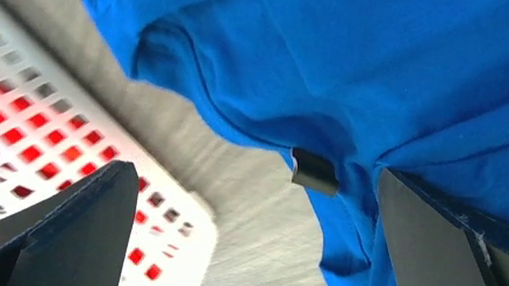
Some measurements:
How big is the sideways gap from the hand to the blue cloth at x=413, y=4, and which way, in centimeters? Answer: 3.8 cm right.
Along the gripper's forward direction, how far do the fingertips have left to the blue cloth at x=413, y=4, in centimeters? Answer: About 0.8 cm.
